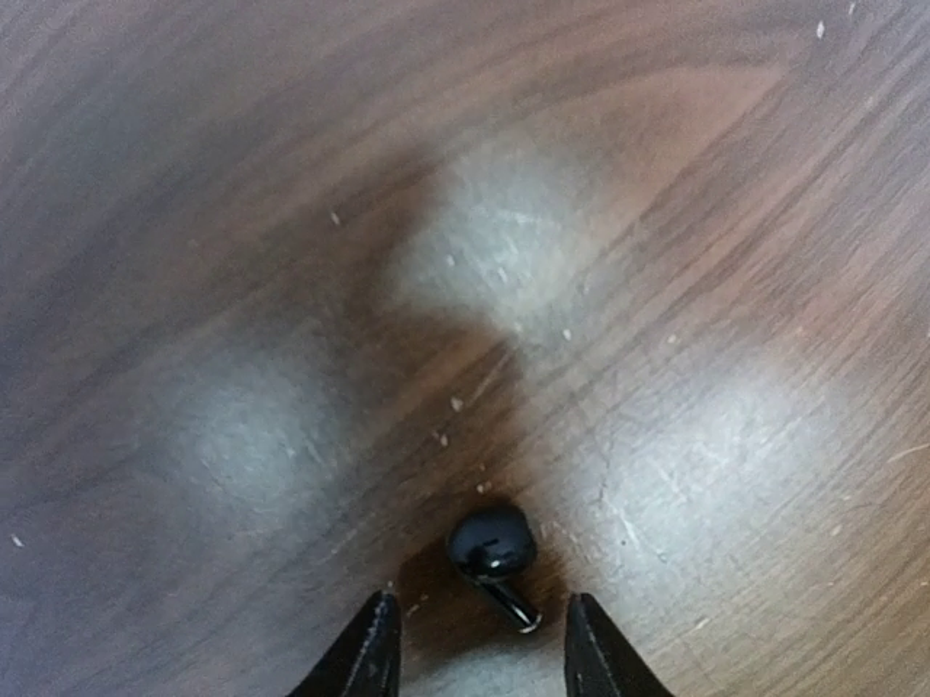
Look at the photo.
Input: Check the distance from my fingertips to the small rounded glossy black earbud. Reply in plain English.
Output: It's 1.8 centimetres.
